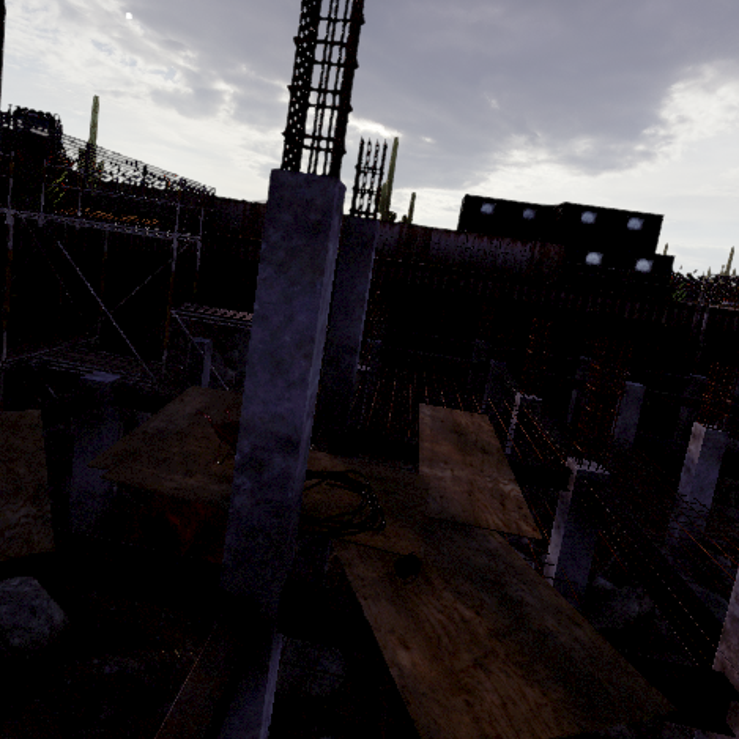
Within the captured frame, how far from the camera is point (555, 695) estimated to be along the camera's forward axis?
15.6 ft

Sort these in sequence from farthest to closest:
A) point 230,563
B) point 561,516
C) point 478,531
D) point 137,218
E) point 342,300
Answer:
point 137,218 → point 561,516 → point 342,300 → point 478,531 → point 230,563

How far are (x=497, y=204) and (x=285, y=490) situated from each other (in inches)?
1315

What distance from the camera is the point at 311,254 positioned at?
4.42 meters

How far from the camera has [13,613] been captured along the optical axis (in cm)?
849

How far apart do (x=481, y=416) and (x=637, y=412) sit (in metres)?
10.1

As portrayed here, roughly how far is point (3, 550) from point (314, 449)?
4.72 m

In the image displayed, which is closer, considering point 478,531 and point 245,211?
point 478,531

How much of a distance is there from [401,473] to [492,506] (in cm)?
149

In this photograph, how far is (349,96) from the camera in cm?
457

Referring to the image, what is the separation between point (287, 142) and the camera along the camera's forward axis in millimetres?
4297

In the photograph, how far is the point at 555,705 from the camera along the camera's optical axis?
4650mm

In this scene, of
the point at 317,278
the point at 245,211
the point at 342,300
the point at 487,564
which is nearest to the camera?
the point at 317,278

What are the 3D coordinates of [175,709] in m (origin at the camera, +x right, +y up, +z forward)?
(-1.45, -2.50, 4.00)

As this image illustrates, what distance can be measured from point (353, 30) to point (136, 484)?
5.98 m

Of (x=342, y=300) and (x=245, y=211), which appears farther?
(x=245, y=211)

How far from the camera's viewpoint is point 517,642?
5.30 meters

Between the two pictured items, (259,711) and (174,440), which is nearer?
(259,711)

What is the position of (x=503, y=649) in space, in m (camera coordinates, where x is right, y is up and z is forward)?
(1.26, -2.63, 5.16)

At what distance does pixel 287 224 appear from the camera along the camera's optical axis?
4.38 metres

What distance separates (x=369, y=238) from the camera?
30.2 ft

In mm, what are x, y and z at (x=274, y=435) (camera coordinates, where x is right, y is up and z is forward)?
(-901, -602, 4823)

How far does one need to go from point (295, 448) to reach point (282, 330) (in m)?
1.12
